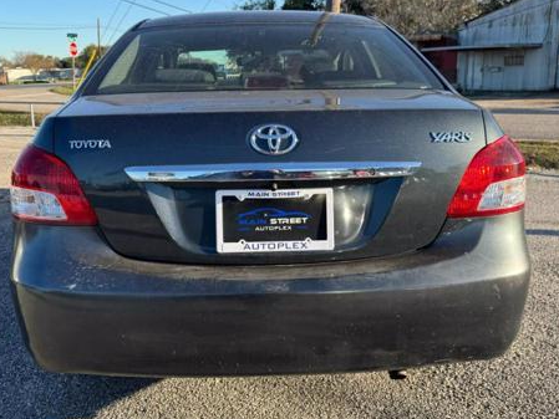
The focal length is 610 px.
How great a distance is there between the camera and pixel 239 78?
9.09 feet

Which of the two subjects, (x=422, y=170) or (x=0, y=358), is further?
(x=0, y=358)

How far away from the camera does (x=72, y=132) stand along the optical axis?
2043 millimetres

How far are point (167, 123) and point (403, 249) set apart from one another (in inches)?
35.5

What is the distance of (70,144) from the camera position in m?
2.03

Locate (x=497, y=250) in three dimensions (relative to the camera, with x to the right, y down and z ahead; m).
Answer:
(0.75, 0.14, 2.10)

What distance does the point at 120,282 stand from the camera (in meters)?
1.95

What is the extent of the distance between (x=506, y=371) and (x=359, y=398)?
74 centimetres

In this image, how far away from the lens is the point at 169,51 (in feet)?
10.1

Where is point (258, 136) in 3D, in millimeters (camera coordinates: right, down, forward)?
(-69, -239, 1981)

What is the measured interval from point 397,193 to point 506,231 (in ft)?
1.42

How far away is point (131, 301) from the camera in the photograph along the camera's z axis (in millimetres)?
1925

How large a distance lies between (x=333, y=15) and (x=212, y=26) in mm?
710

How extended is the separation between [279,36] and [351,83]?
0.60 m

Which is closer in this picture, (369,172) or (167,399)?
(369,172)

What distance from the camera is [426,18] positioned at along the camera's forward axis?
40458 mm

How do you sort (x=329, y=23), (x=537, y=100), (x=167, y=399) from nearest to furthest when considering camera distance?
1. (x=167, y=399)
2. (x=329, y=23)
3. (x=537, y=100)

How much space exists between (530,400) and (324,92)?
1548 millimetres

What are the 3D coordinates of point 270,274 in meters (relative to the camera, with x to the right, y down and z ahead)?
(-0.03, 0.21, 2.00)

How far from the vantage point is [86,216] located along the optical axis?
2032mm

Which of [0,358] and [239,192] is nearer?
[239,192]

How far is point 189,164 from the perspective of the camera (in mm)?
1955

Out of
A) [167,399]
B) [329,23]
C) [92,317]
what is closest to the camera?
[92,317]
